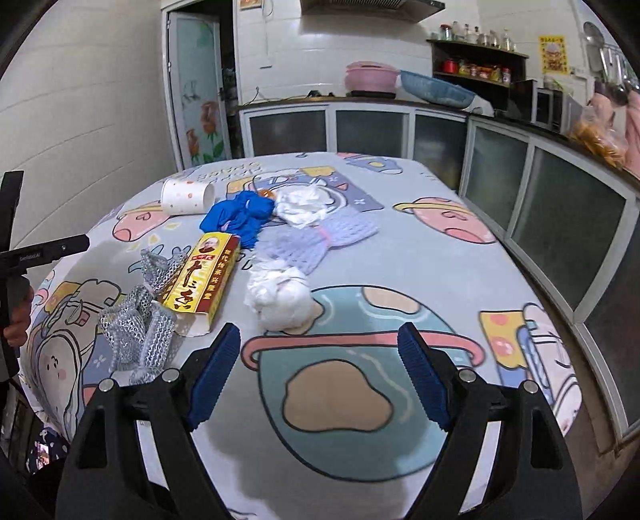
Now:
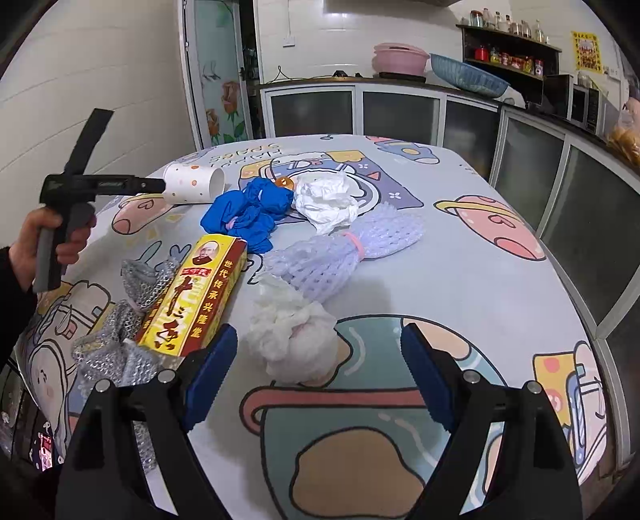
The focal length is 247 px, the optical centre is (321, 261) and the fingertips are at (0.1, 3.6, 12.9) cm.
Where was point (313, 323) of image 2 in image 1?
[293, 281]
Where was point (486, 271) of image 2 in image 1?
[436, 253]
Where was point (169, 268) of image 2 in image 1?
[178, 258]
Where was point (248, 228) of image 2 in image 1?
[239, 229]
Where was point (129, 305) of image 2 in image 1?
[145, 287]
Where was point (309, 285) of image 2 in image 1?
[289, 263]
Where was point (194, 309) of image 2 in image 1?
[204, 282]
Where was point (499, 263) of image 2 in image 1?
[449, 246]
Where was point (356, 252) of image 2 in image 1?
[325, 241]
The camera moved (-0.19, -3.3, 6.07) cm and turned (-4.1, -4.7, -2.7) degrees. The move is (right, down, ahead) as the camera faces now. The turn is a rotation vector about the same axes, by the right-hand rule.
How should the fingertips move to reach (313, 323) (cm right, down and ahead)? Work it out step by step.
Match in image 1: (293, 281)
Lens distortion: small
With the camera's turn undone = (293, 281) rotated by (4.1, 4.7, 2.7) degrees = (313, 262)
Disparity in y = 262 - 323 = -61 px
Pixels from centre = 262 - 261 = 1 px
Depth = (focal length · move down - pixels from centre · move ahead) / disparity = (247 · (-3.3) - 1 · 6.07) / (-61) = (-815.1 - 6.07) / (-61) = -821.17 / (-61) = 13.5 cm
Right of the camera = (x - centre x) · depth / focal length = (313 - 321) · 13.5 / 247 = -0.4 cm
Down from the camera = (y - centre y) · depth / focal length = (323 - 261) · 13.5 / 247 = 3.4 cm
Offset = (right, down, depth) - fingertips = (-0.4, 3.4, 13.5) - (0.1, 3.6, 12.9) = (-0.5, -0.2, 0.6) cm
Between the fingers? maybe
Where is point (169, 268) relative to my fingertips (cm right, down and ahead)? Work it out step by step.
Match in image 1: (178, 258)
Lens distortion: large, but it mostly cancels out here
With the camera's turn undone = (178, 258) rotated by (4.1, 4.7, 2.7) degrees = (204, 235)
Disparity in x = 204 - 169 = 35 px
Pixels from centre = 204 - 321 = -117 px
Depth = (focal length · move right - pixels from centre · move ahead) / disparity = (247 · (-0.19) - (-117) · 6.07) / 35 = (-46.93 - (-710.19)) / 35 = 663.26 / 35 = 19.0 cm
Right of the camera ≈ -13.5 cm
Down from the camera ≈ 0.6 cm
Offset = (right, down, depth) - fingertips = (-13.5, 0.6, 19.0) - (0.1, 3.6, 12.9) = (-13.6, -3.0, 6.1) cm
Between the fingers? no
